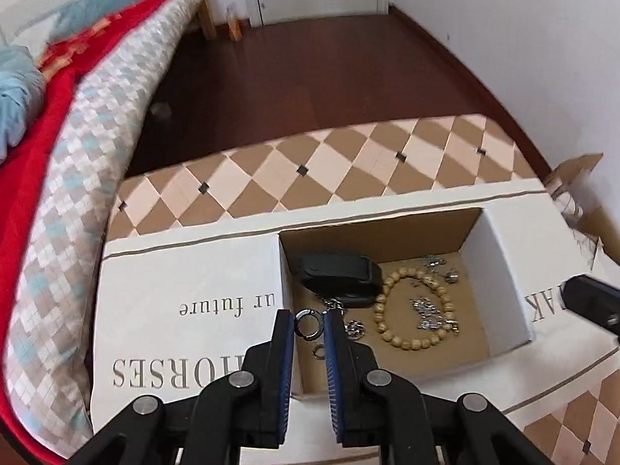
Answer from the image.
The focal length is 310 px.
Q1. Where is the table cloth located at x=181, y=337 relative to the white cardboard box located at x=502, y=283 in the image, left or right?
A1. Left

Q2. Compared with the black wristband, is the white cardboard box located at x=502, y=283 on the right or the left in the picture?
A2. Right

